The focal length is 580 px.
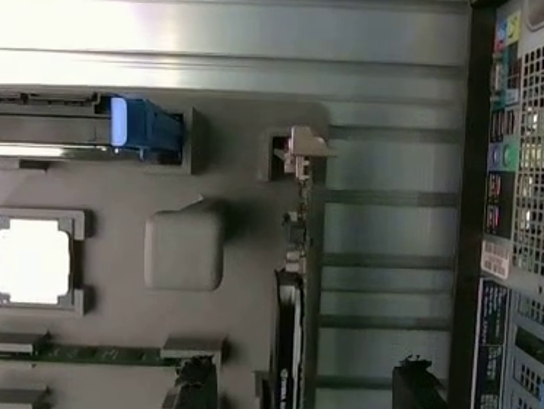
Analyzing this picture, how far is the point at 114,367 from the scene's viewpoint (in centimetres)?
32.8

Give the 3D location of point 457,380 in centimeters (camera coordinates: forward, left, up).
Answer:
(34.9, -11.3, -10.8)

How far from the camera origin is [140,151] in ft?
0.717

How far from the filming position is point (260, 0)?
348 mm

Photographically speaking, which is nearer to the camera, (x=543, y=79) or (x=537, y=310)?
(x=543, y=79)

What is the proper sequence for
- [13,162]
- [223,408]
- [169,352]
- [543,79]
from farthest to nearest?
[223,408] > [169,352] > [13,162] > [543,79]

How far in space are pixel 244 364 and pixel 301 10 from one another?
0.220 metres

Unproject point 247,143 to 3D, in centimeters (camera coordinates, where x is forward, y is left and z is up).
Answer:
(35.1, 1.5, 3.7)

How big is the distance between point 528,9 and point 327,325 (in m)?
0.213

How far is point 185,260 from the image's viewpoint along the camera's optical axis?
213mm

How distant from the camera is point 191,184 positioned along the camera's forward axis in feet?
1.153

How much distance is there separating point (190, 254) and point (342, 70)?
7.31 inches

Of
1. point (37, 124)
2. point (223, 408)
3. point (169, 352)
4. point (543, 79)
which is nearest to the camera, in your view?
point (37, 124)

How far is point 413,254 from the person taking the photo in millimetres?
359

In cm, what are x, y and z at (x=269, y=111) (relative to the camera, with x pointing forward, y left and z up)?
(35.0, 0.2, 5.6)

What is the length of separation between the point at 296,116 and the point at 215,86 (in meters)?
0.053

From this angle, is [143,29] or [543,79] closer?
[543,79]

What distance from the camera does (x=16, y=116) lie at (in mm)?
199

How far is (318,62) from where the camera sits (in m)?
0.351

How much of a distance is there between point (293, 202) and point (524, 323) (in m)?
0.151

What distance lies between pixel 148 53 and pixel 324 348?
0.701 feet

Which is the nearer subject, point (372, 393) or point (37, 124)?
point (37, 124)

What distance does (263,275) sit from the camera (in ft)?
1.166
